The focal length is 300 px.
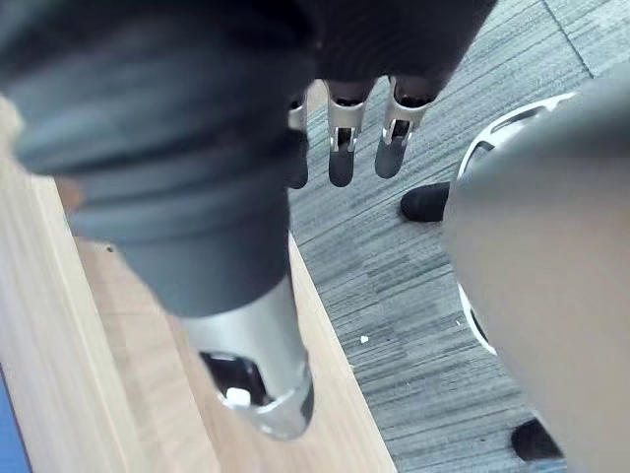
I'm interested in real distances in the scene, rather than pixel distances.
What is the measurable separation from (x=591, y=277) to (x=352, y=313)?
523mm

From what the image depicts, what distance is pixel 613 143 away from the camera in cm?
8.1

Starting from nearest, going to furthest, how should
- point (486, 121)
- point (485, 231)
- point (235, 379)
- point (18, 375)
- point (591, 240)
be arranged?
point (235, 379), point (591, 240), point (485, 231), point (18, 375), point (486, 121)

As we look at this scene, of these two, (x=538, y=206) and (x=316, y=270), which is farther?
(x=316, y=270)

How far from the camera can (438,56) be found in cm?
7.7

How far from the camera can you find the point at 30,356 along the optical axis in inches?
9.63

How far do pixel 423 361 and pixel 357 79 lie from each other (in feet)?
1.885

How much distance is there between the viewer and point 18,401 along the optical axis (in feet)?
0.832

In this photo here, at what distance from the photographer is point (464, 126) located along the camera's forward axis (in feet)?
1.691

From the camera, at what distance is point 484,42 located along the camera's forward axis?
0.501m

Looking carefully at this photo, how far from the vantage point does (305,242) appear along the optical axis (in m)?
0.634

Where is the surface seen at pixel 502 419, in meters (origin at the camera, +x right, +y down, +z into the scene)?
(0.337, 0.295, 0.508)

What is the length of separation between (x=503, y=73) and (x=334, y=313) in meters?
0.520

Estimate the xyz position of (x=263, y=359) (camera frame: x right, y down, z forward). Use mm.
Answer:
(-10, 25, 67)

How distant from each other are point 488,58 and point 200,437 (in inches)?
35.28

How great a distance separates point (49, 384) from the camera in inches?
9.30

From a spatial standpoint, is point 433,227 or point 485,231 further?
point 433,227

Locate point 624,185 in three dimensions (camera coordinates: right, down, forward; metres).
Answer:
(0.088, -0.017, 0.080)

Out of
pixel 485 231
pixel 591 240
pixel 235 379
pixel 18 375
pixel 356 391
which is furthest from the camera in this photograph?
pixel 356 391

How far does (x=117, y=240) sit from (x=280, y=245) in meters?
0.028

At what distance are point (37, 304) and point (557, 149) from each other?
33.8 centimetres

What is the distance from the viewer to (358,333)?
1.958 feet

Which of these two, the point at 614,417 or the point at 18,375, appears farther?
the point at 18,375
